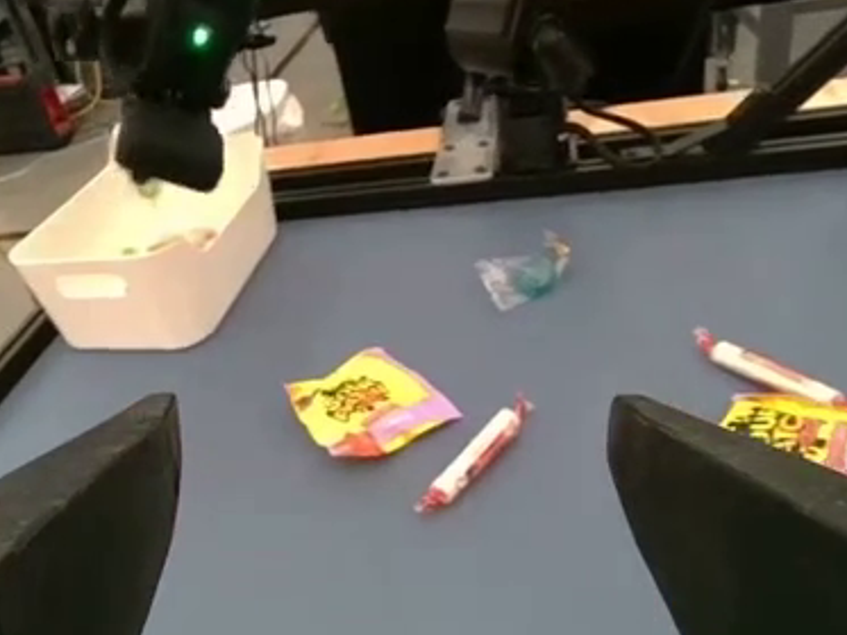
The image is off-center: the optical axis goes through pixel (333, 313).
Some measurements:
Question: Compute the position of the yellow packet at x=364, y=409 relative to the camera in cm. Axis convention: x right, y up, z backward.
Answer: [1.8, -5.3, -40.6]

